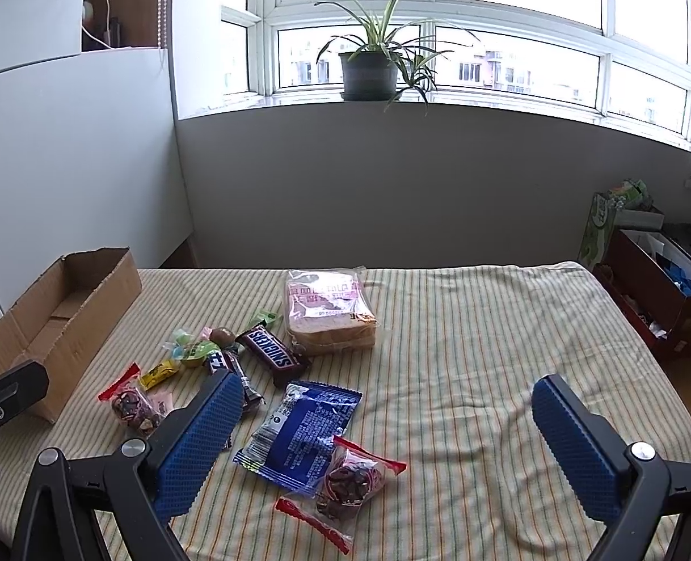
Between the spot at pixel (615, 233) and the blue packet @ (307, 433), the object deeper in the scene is the spot at pixel (615, 233).
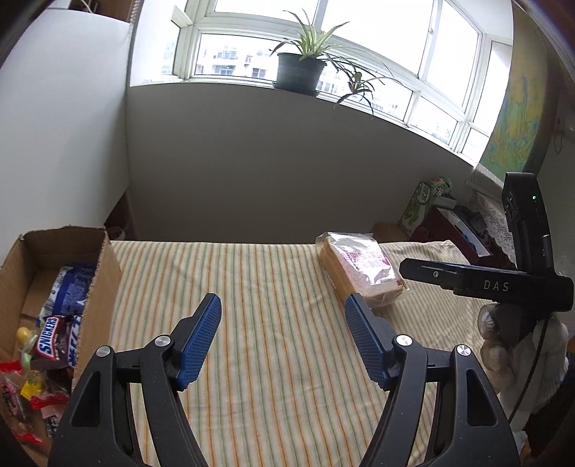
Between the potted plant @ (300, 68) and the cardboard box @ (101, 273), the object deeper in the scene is the potted plant.
